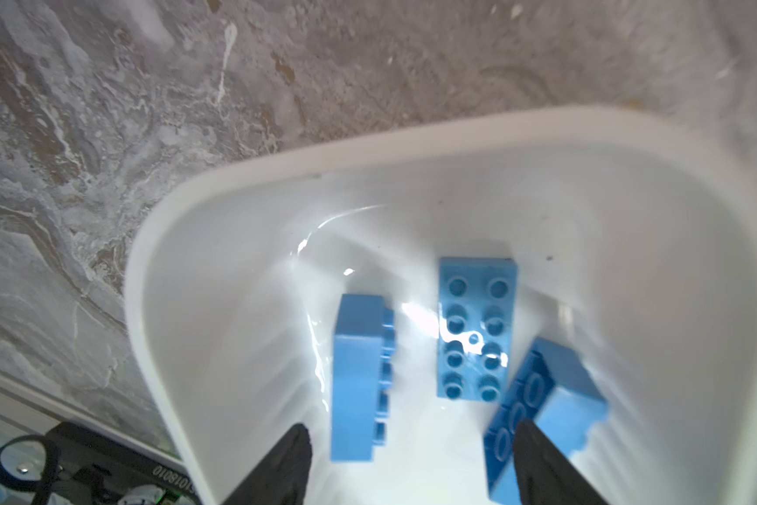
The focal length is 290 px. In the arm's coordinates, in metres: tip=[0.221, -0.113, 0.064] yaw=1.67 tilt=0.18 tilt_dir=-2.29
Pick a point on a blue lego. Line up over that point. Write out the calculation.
Blue lego: pixel (365, 336)
Where the gripper would land: (420, 344)
Error right in the image ~ -0.017 m
Error up in the image ~ 0.025 m
Image right, in the arm's axes = (cos(yaw), sin(yaw)) = (cos(1.67), sin(1.67)) = (-0.099, 0.995)
Image up, in the arm's axes = (-sin(yaw), cos(yaw)) = (-0.995, -0.099)
Move = error right * image right + error up * image up = -0.017 * (-0.099, 0.995) + 0.025 * (-0.995, -0.099) = (-0.023, -0.019) m
Target = tip + move = (0.221, -0.113) + (-0.023, -0.019) = (0.198, -0.132) m
Length of the move = sqrt((-0.023)**2 + (-0.019)**2) = 0.030 m
Lined up before the move (within 0.02 m)? 0.030 >= 0.02, so no
